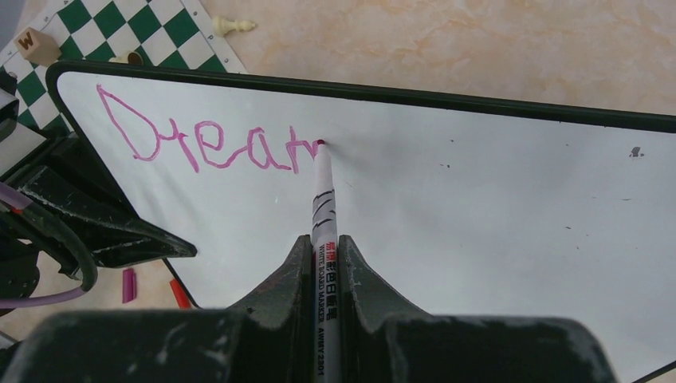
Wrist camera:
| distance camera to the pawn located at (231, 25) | 16.0 inches |
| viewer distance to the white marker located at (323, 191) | 5.8 inches |
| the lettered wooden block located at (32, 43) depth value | 16.8 inches |
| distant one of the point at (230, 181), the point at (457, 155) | the point at (230, 181) |
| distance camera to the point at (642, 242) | 6.8 inches |
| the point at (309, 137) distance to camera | 6.8 inches |
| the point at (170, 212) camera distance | 10.0 inches |
